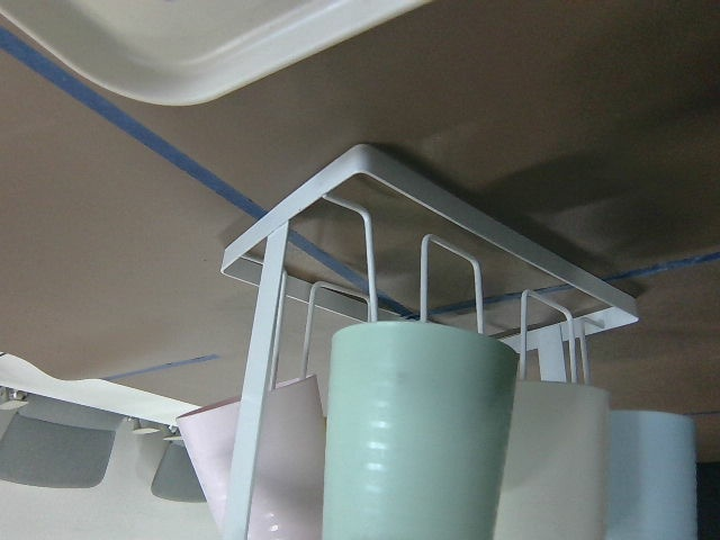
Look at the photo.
Question: How far into the scene is point (626, 479), counting from the camera?
Answer: about 25.5 centimeters

Question: Of point (448, 192) and point (615, 134), which sits deeper in the scene?
Answer: point (448, 192)

Question: In this image, which is closer: point (561, 332) or point (165, 109)?
Answer: point (165, 109)

Question: Is the camera closer to point (27, 174) than to point (554, 372)? Yes or no?
Answer: yes

Question: Tell me the distance between point (615, 134) and point (165, 109).
Answer: about 17.7 centimeters

